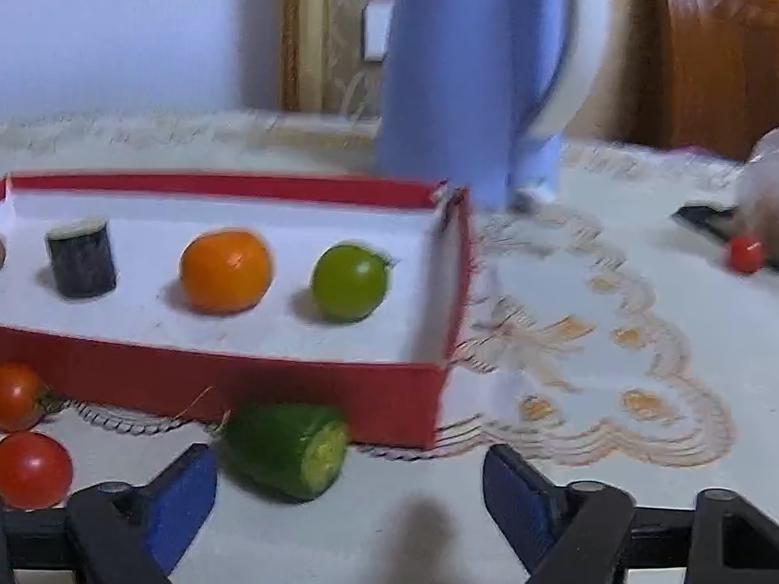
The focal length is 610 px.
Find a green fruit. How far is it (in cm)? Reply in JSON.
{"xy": [349, 278], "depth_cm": 26.2}
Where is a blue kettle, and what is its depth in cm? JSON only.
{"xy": [498, 37], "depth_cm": 36.9}
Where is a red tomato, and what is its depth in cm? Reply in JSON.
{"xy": [31, 471], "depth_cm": 16.2}
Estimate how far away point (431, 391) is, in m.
0.191
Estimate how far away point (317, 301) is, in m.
0.271
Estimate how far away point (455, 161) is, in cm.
41.0
